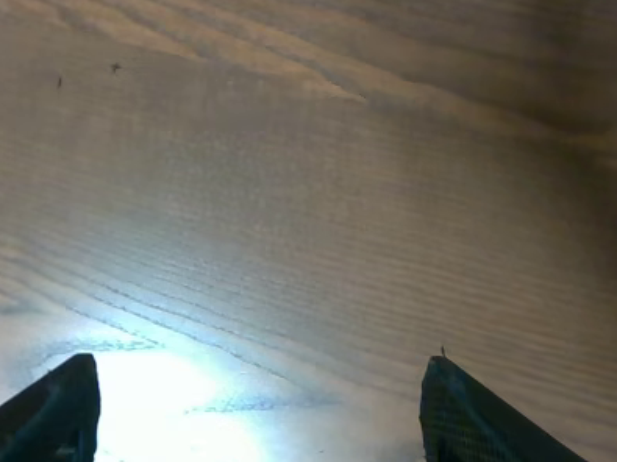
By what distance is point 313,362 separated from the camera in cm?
31.3

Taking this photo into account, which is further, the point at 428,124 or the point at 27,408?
the point at 428,124

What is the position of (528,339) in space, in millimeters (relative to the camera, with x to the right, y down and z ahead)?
(129, 64, 315)

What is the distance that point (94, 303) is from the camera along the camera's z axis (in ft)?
1.019

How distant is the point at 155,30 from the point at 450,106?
0.631 ft

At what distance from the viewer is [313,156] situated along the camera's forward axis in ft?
1.031

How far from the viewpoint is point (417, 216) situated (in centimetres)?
31.5

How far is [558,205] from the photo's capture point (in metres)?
0.316

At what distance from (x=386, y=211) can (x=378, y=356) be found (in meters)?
0.088

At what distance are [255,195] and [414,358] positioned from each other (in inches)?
5.40

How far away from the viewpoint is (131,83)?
1.025ft

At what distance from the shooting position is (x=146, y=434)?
1.019 feet

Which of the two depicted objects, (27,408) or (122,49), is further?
(122,49)

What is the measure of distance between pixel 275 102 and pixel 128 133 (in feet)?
0.314

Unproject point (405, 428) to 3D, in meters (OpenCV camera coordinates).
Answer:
(0.057, 0.118, 0.313)

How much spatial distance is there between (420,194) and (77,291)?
223mm

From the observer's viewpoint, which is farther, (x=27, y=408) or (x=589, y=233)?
(x=589, y=233)

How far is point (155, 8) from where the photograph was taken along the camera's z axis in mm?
313

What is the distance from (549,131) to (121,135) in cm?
26.4

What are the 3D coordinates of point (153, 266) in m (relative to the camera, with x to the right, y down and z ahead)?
(-0.097, 0.022, 0.312)

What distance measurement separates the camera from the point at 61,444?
0.253 ft
